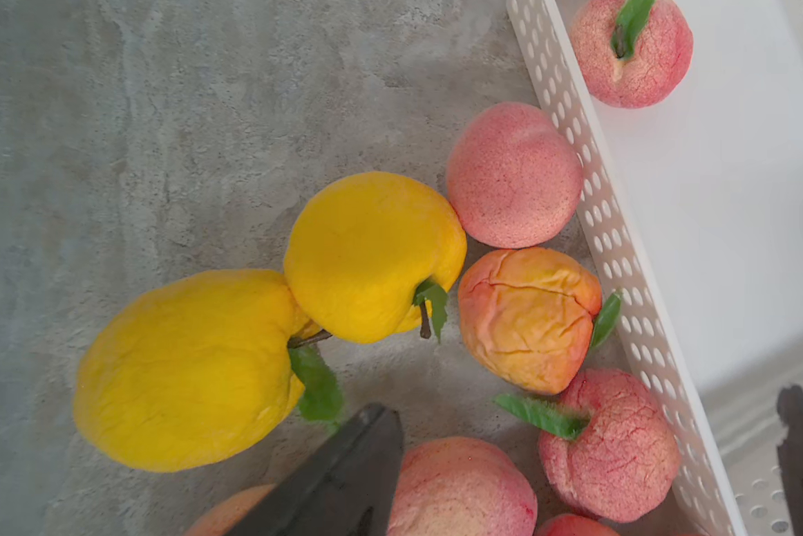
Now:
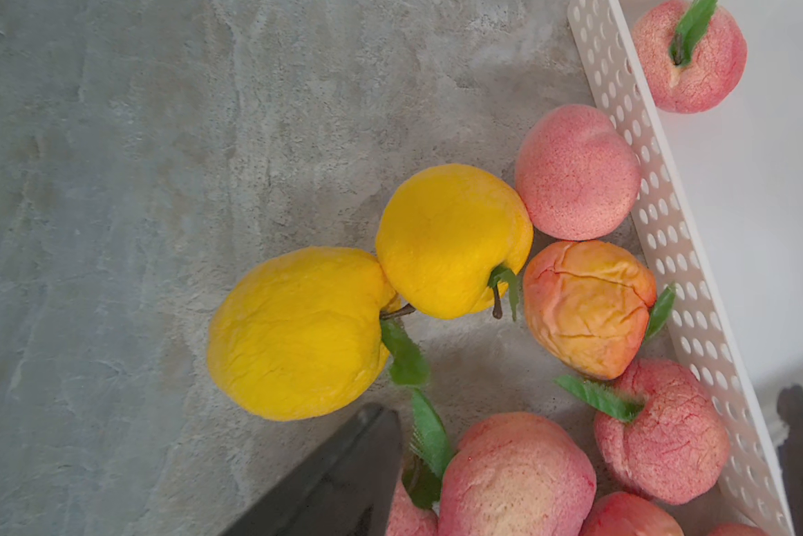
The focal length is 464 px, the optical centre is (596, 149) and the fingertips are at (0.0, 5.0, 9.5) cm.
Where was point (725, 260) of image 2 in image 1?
[671, 262]
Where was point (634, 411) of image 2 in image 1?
[578, 427]
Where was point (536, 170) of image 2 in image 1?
[464, 175]
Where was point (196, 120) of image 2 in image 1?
[78, 132]
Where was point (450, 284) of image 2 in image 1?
[365, 306]
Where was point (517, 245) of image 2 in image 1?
[446, 258]
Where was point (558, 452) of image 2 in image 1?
[492, 481]
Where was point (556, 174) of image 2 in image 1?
[485, 179]
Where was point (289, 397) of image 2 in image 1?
[174, 445]
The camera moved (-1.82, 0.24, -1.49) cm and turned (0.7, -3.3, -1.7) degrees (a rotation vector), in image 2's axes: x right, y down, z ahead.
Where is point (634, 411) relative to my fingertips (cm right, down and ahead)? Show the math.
Match in image 1: (578, 427)
Lens distortion: small
Corrected for the turn = (578, 427) rotated by (-0.7, 3.3, 1.7) degrees = (596, 434)
Parallax in x = 596 - 634 = -38 px
Pixels from centre = 596 - 596 = 0 px
Depth = (focal length × move right - pixels from centre × move ahead) / parallax = (464 × (-1.82) - 0 × (-1.49)) / (-38) = (-844.48 - 0) / (-38) = -844.48 / (-38) = 22.2 cm
Right of the camera ≈ 1.8 cm
Down from the camera ≈ 11.7 cm
From the fingertips = (right, down, depth) - fingertips = (1.8, 11.7, 22.2) - (0.0, 5.0, 9.5) = (1.8, 6.7, 12.7) cm
Between the fingers? no
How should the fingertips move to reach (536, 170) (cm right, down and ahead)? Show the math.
Match in image 1: (464, 175)
Lens distortion: small
Corrected for the turn = (464, 175) rotated by (-0.7, 3.3, 1.7) degrees = (492, 177)
Parallax in x = 492 - 536 = -44 px
Pixels from centre = 492 - 596 = -104 px
Depth = (focal length × move right - pixels from centre × move ahead) / parallax = (464 × (-1.82) - (-104) × (-1.49)) / (-44) = (-844.48 - 154.96) / (-44) = -999.44 / (-44) = 22.7 cm
Right of the camera = (x - centre x) × depth / focal length = (536 - 596) × 22.7 / 464 = -2.9 cm
Down from the camera = (y - centre y) × depth / focal length = (170 - 149) × 22.7 / 464 = 1.0 cm
From the fingertips = (right, down, depth) - fingertips = (-2.9, 1.0, 22.7) - (0.0, 5.0, 9.5) = (-2.9, -4.0, 13.2) cm
Between the fingers? no
